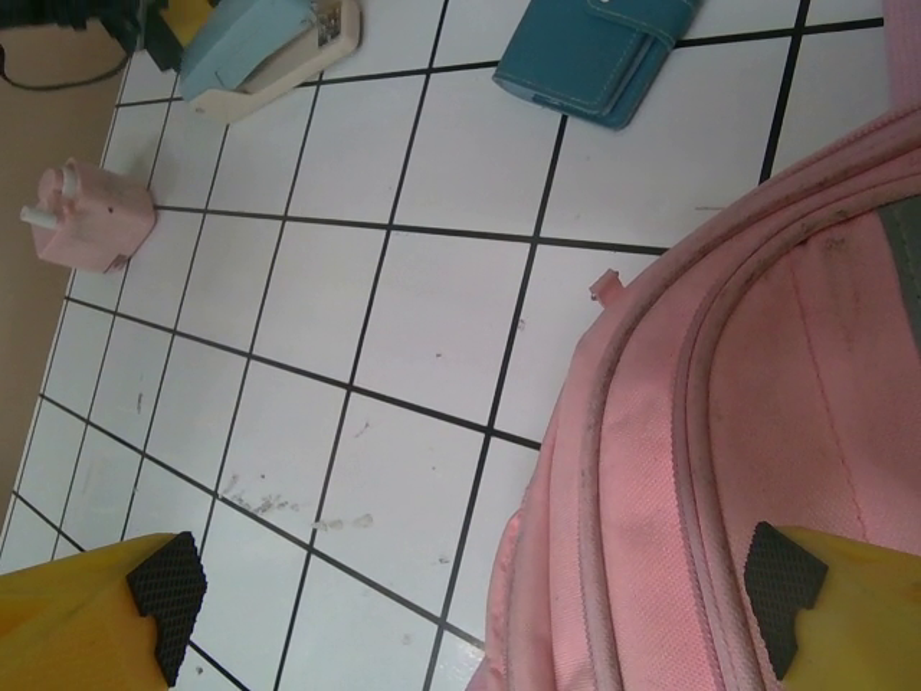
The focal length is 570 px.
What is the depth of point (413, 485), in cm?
30.7
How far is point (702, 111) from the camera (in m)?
0.25
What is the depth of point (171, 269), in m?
0.47
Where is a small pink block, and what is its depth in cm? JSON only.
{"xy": [89, 218], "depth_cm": 44.9}
